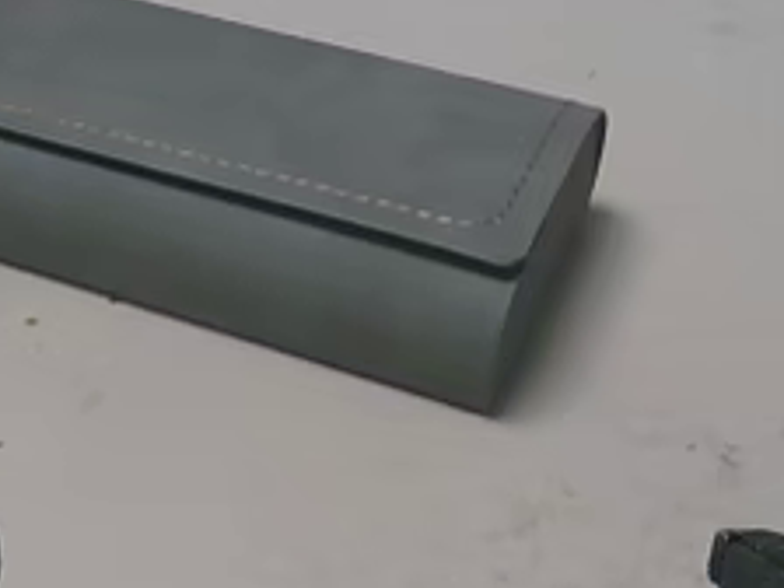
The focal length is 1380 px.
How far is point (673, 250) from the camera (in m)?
0.240
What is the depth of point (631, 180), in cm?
25.4
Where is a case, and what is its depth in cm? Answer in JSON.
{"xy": [159, 176], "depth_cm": 21.5}
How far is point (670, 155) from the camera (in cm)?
25.9
